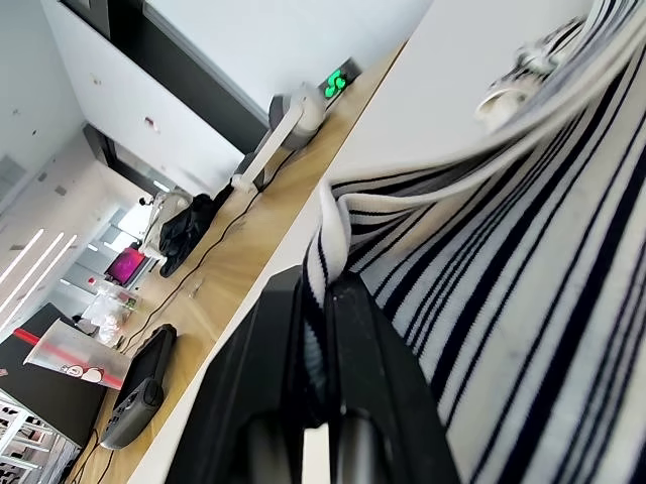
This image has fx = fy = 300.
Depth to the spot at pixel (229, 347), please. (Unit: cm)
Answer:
6.5 centimetres
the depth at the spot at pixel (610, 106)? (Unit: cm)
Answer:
16.4 centimetres
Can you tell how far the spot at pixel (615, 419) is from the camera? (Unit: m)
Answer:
0.098 metres
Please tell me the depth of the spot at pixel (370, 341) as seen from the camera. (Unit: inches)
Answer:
2.5 inches
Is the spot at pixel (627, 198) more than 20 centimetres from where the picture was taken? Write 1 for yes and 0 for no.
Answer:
0
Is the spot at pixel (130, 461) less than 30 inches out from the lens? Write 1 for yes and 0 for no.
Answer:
1
